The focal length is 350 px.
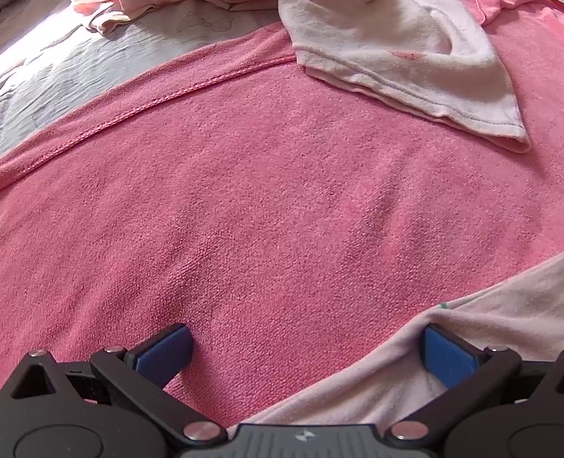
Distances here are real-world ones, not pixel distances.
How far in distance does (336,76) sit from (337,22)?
77 mm

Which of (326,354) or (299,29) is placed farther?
(299,29)

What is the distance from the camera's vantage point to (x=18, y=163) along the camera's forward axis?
198 millimetres

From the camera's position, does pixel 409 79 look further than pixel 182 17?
No

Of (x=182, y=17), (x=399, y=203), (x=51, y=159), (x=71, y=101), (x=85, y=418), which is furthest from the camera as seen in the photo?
(x=182, y=17)

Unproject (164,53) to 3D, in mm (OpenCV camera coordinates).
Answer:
(-100, -146, 260)

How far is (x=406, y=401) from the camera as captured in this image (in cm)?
11.9

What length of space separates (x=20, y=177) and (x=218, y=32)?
0.645 feet

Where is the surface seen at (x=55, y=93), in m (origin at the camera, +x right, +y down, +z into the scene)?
(-0.203, -0.121, 0.252)

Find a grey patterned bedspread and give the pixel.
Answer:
[22, 79]

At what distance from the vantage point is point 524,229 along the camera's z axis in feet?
0.51

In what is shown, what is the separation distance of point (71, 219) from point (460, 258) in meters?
0.20

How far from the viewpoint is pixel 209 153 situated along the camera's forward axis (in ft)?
0.63

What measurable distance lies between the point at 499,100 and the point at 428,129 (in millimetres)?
73

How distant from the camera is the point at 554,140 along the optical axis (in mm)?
190

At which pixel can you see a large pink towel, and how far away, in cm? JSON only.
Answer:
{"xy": [258, 221], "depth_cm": 16.6}

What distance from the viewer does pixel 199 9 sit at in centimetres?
29.7

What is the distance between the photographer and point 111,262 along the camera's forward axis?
6.31 inches

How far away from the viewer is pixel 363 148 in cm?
18.7
